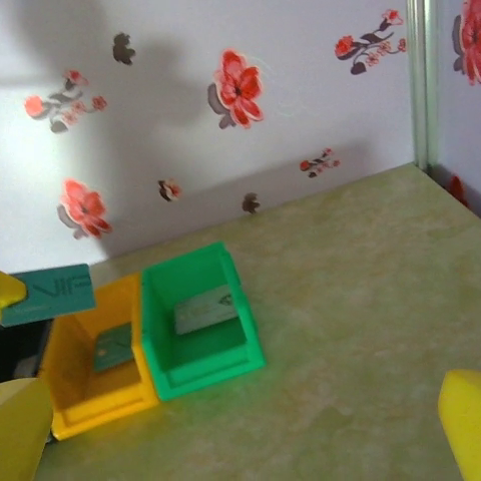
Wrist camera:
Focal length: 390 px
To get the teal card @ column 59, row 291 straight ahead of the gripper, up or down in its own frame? Down
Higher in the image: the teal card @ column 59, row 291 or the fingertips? The teal card @ column 59, row 291
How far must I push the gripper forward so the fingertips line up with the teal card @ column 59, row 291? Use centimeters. 26.6cm
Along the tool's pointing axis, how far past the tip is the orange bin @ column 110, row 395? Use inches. 9.6in
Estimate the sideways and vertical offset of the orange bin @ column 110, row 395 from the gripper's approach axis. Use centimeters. Left by 13.9cm; down by 25.6cm
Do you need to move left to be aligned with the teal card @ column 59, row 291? Yes
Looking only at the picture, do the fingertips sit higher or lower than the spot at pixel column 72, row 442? Higher
